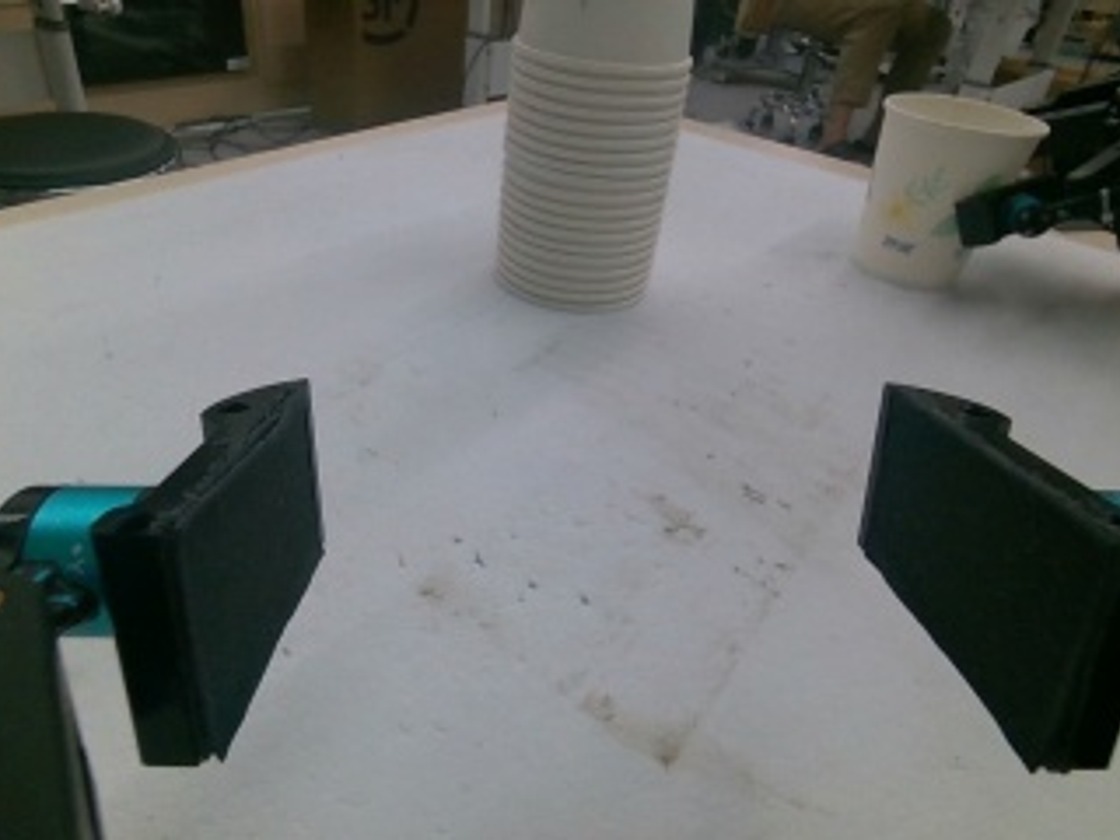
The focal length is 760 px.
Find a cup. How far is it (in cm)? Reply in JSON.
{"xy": [939, 187], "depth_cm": 36.1}
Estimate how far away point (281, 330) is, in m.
0.30
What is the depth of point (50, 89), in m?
1.71
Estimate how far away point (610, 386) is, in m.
0.29
